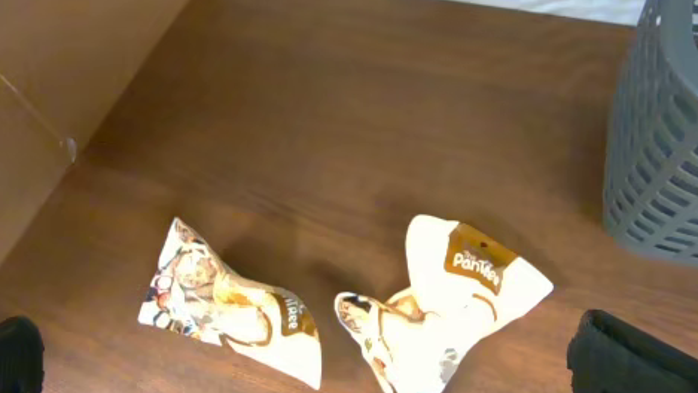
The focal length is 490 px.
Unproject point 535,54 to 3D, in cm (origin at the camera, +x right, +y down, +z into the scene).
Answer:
(25.6, -19.6, 66.5)

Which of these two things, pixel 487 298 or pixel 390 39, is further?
pixel 390 39

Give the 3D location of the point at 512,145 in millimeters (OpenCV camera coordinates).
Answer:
(201, -64, 600)

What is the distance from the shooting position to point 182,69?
2.378ft

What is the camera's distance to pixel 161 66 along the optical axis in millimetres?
731

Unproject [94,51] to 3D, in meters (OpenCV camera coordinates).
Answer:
(-0.352, -0.200, 0.642)

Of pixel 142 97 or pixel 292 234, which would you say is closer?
pixel 292 234

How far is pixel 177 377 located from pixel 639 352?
20.11 inches

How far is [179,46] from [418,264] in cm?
52.5

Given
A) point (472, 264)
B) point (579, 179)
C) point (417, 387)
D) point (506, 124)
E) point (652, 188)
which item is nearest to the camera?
point (652, 188)

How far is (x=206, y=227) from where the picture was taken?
1.932ft

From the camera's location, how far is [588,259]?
52.5 cm

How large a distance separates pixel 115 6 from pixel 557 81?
2.021ft

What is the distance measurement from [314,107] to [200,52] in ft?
0.740

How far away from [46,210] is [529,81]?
2.180ft

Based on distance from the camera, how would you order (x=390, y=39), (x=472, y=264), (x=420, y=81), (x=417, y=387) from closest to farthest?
(x=417, y=387), (x=472, y=264), (x=420, y=81), (x=390, y=39)

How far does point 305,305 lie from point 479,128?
0.308 meters

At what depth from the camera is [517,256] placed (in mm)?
499

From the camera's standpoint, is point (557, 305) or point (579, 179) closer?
point (557, 305)

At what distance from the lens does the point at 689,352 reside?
1.563 feet

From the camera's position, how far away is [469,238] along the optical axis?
0.497m

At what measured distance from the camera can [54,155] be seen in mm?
627

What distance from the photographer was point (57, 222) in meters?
0.614
